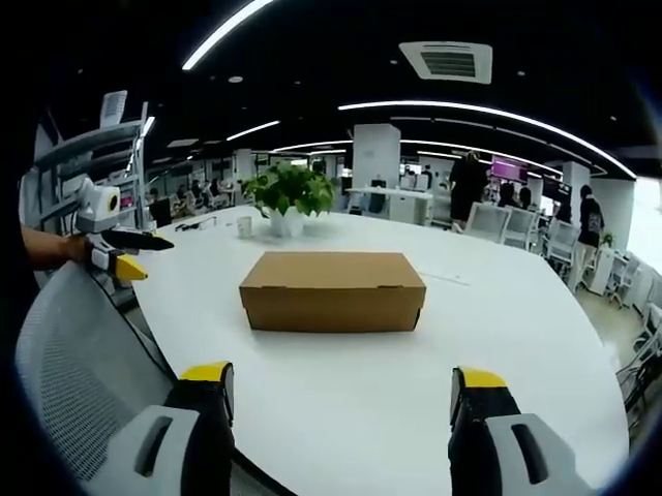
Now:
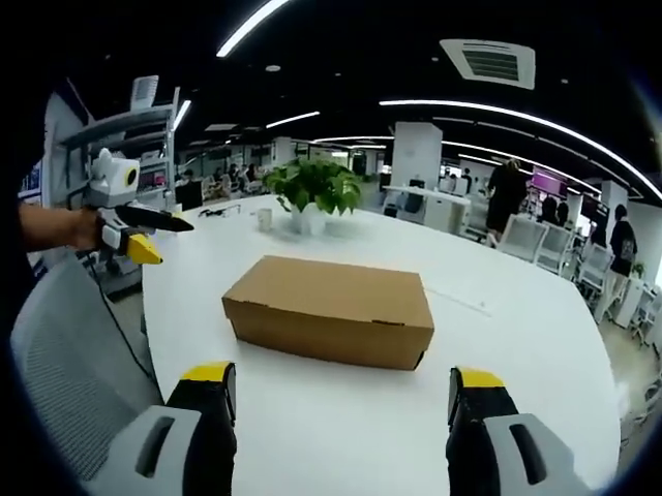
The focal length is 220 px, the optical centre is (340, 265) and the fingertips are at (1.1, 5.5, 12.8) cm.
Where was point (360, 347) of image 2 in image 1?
[366, 315]
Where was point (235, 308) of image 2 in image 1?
[252, 296]
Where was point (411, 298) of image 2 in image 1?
[401, 269]
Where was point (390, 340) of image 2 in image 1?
[391, 303]
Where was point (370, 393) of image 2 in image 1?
[376, 355]
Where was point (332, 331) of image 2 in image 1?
[342, 302]
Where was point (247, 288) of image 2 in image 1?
[261, 277]
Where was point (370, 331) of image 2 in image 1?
[375, 297]
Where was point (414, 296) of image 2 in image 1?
[403, 267]
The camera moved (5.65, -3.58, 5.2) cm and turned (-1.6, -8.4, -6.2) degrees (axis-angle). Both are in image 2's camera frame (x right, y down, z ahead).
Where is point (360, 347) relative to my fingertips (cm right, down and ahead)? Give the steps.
Same point in image 1: (366, 315)
Lens distortion: small
Without the rotation = (366, 315) rotated by (1.6, 8.4, 6.2) degrees = (394, 314)
Disparity in x = 394 - 360 = 34 px
Pixels from centre = 394 - 340 = 54 px
Depth = (focal length * move right - pixels from centre * move ahead) / disparity = (220 * 5.65 - 54 * 5.2) / 34 = (1243 - 280.8) / 34 = 962.2 / 34 = 28.3 cm
Right of the camera ≈ 2.7 cm
Down from the camera ≈ 11.2 cm
Offset = (right, down, depth) - fingertips = (2.7, 11.2, 28.3) - (1.1, 5.5, 12.8) = (1.6, 5.7, 15.5) cm
Between the fingers? no
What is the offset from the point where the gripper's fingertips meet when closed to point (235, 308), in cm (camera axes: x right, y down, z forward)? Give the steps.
Same point in image 1: (252, 296)
Lens distortion: too large to triangulate
Estimated depth ≈ 28.6 cm
Right of the camera ≈ -15.2 cm
Down from the camera ≈ 6.2 cm
Offset = (right, down, depth) - fingertips = (-15.2, 6.2, 28.6) - (1.1, 5.5, 12.8) = (-16.3, 0.7, 15.8) cm
Between the fingers? no
